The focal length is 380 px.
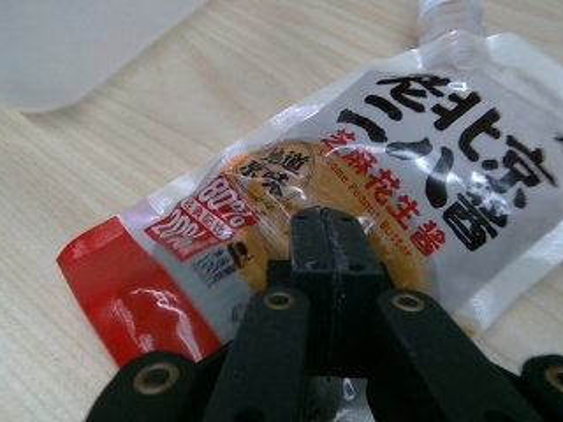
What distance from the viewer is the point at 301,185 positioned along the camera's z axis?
0.11 metres

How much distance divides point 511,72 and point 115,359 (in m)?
0.16

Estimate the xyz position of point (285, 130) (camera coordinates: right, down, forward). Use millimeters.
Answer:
(1, -26, 123)

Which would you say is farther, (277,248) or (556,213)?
(556,213)

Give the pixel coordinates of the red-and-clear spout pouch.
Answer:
(402, 176)

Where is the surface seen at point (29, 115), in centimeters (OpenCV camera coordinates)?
(-9.1, -3.5, 13.7)

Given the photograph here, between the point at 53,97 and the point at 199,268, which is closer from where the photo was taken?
the point at 199,268

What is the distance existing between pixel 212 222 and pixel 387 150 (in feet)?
0.18

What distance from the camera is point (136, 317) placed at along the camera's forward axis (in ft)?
0.32

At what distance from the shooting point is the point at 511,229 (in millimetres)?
114

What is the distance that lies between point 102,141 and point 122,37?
4.4 cm

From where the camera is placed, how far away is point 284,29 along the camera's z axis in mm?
155

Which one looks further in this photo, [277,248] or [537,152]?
[537,152]

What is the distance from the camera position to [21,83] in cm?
13.5

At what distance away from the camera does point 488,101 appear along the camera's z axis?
12.4cm

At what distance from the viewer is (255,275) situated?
97 millimetres

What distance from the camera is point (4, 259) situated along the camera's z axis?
0.12 m

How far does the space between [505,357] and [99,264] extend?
0.385 feet
